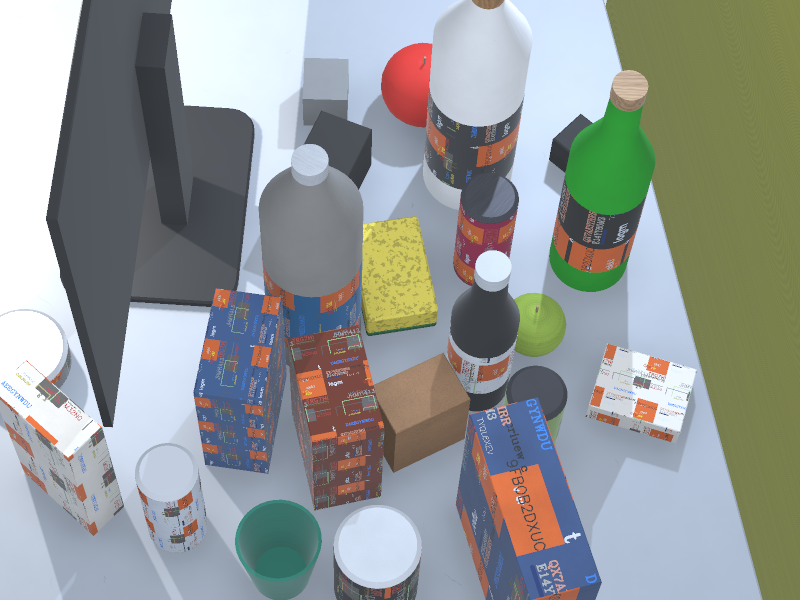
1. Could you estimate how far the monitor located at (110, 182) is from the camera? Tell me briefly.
Roughly 5.0 ft from the viewpoint.
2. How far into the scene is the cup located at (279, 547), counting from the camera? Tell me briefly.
The depth is 5.6 ft.
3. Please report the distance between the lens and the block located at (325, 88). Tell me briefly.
6.2 ft or so.
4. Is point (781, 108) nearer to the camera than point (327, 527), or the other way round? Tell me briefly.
Going with point (327, 527).
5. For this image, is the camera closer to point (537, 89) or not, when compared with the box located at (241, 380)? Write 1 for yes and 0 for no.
0
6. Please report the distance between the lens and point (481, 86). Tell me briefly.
Maybe 5.5 ft.
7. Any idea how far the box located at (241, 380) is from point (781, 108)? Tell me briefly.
About 2.5 ft, straight-line.
